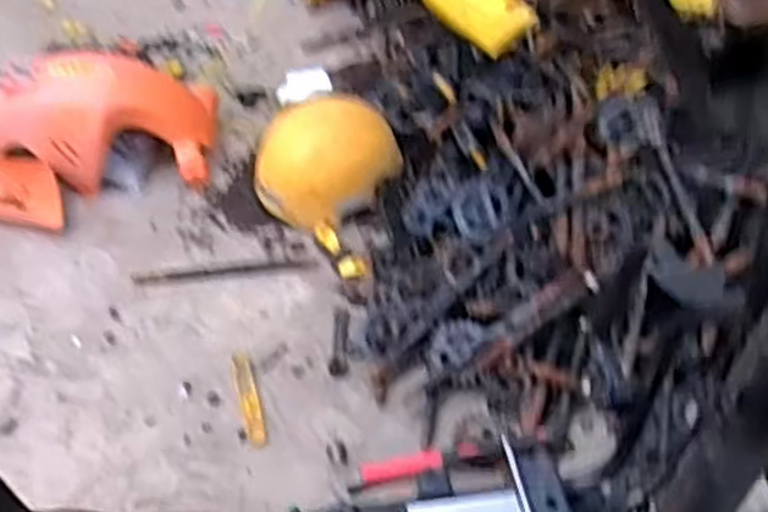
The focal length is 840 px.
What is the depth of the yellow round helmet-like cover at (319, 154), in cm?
143.2
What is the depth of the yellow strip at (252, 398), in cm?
118.8
